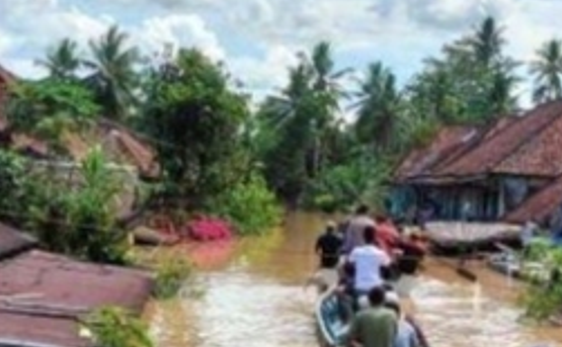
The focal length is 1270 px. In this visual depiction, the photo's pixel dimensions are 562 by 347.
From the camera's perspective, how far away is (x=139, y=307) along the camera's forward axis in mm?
16600

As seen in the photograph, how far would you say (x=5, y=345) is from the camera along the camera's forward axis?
42.6 ft

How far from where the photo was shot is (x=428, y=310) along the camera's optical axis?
972 inches

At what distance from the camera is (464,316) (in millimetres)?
23602

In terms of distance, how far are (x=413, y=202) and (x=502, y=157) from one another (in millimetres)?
16948

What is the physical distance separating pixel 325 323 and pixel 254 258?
19.0m

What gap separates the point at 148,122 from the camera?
40574 mm

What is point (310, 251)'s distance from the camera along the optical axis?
40.4 m

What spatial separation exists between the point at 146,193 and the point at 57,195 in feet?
34.7

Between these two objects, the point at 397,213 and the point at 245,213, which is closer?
the point at 245,213

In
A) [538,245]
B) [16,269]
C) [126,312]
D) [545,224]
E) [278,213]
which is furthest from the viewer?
[278,213]

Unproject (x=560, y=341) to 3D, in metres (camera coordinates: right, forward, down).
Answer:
(4.49, 20.01, 2.70)

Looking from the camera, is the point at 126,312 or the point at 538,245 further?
the point at 538,245

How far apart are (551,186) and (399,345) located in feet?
86.7

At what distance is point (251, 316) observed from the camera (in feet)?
72.7

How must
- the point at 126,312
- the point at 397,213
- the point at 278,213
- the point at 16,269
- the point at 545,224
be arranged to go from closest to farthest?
the point at 126,312 → the point at 16,269 → the point at 545,224 → the point at 278,213 → the point at 397,213

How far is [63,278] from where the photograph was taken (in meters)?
18.3

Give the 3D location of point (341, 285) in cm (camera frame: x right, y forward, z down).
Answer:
(84, 1756, 155)

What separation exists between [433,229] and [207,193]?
734 centimetres

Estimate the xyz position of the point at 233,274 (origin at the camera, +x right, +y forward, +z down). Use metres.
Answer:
(-1.11, 30.59, 2.42)

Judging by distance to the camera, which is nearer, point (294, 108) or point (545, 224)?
point (545, 224)

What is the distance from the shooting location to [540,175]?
4191cm

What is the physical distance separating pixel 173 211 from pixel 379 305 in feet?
87.1
